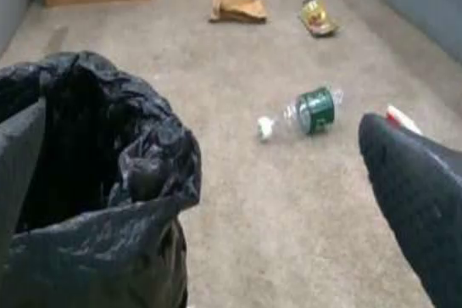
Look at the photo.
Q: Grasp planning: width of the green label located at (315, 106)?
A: 7.0 centimetres.
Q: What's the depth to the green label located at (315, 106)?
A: 82.9 centimetres.
